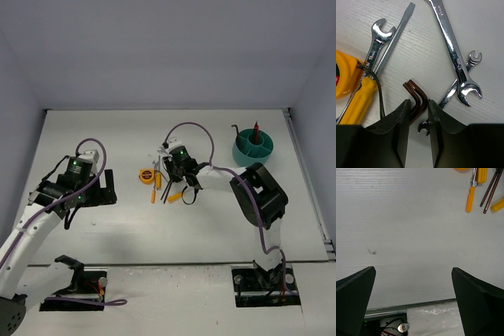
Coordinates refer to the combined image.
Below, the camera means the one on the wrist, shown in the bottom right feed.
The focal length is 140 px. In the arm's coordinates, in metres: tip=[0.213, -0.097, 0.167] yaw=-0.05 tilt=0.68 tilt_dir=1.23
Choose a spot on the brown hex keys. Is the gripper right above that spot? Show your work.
Brown hex keys: pixel (493, 189)
Spot straight below the gripper: (399, 245)
Gap right in the image ≈ 0.207 m
Gap up in the image ≈ 0.120 m
Image right, in the arm's axes = (cos(yaw), sin(yaw)) = (cos(-0.05), sin(-0.05)) = (0.999, -0.050)
Image up, in the arm's axes = (-sin(yaw), cos(yaw)) = (0.050, 0.999)
Move = gap right × image right + gap up × image up = 0.207 × (0.999, -0.050) + 0.120 × (0.050, 0.999) = (0.213, 0.110) m
Goal = tip + move = (0.213, -0.097) + (0.213, 0.110) = (0.426, 0.013) m
Distance to move = √(0.213² + 0.110²) = 0.240 m
Lined up (within 0.02 m)? 0.240 ≥ 0.02, so no
